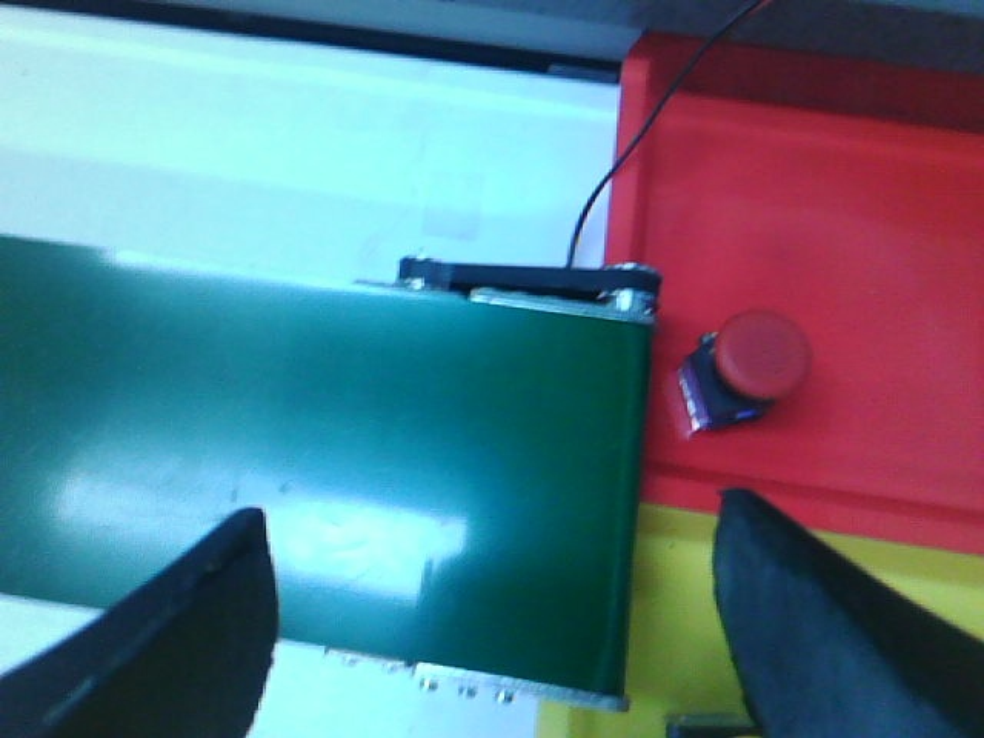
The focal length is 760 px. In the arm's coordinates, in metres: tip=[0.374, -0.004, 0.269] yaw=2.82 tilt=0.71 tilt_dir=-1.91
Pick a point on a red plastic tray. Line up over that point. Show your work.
Red plastic tray: pixel (780, 191)
Where the gripper would land: (499, 601)
Offset right in the picture ≈ 0.156 m
Offset up in the picture ≈ 0.209 m
Picture right, in the arm's axes = (cos(yaw), sin(yaw)) = (cos(2.82), sin(2.82)) = (-0.949, 0.316)
Picture up, in the arm's axes = (-sin(yaw), cos(yaw)) = (-0.316, -0.949)
Move = offset right × picture right + offset up × picture up = 0.156 × (-0.949, 0.316) + 0.209 × (-0.316, -0.949) = (-0.214, -0.149) m
New position = tip + move = (0.374, -0.004) + (-0.214, -0.149) = (0.160, -0.153) m
Distance to move = √((-0.214)² + (-0.149)²) = 0.261 m
Lined up to begin with (within 0.02 m)? 0.261 ≥ 0.02, so no
